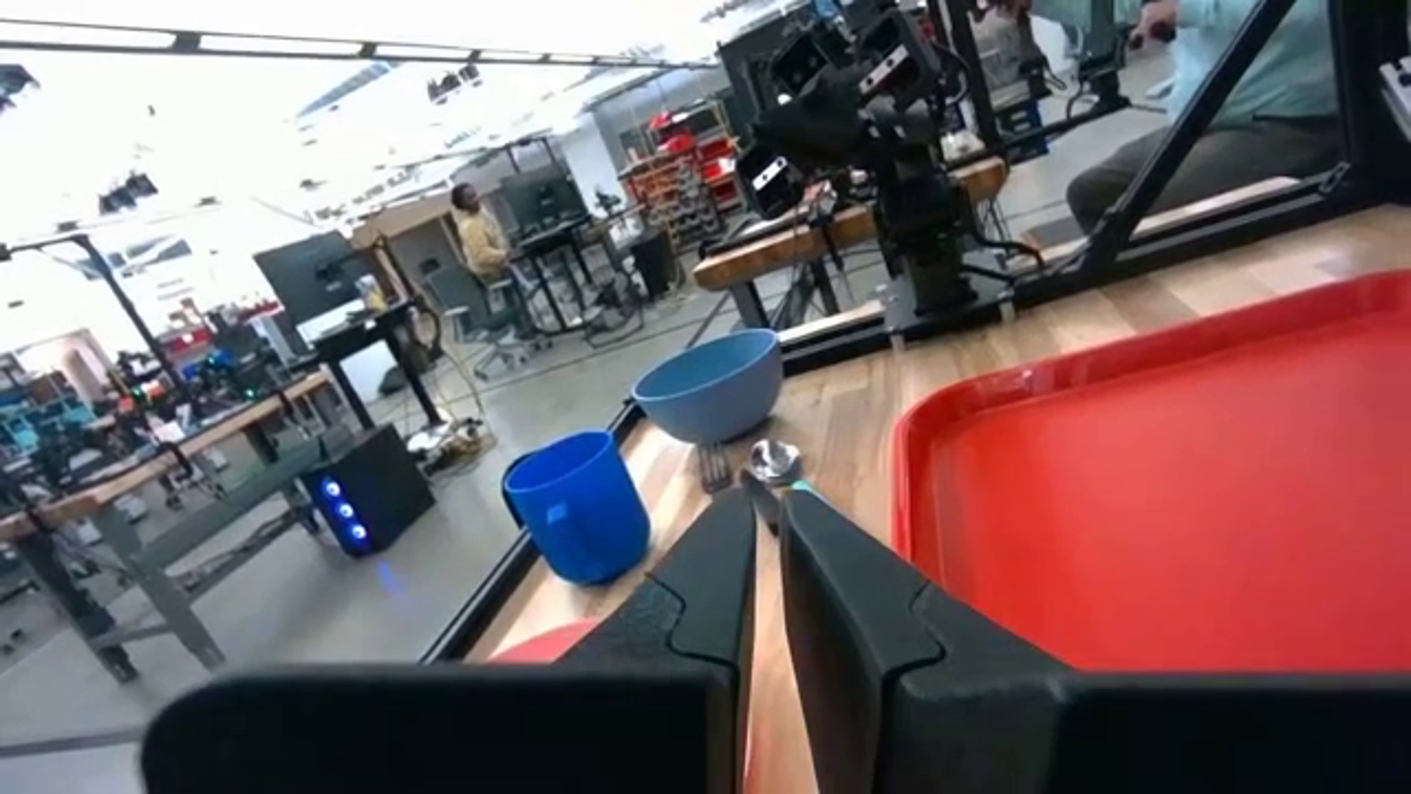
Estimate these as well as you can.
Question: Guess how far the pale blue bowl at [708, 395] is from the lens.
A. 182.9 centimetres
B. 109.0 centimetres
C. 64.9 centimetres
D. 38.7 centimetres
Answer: C

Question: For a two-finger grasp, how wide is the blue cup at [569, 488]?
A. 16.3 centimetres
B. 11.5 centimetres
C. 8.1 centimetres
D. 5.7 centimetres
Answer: C

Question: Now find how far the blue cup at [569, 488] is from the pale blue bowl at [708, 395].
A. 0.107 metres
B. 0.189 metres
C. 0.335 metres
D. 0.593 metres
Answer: B

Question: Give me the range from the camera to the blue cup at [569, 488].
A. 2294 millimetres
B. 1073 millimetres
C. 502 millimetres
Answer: C

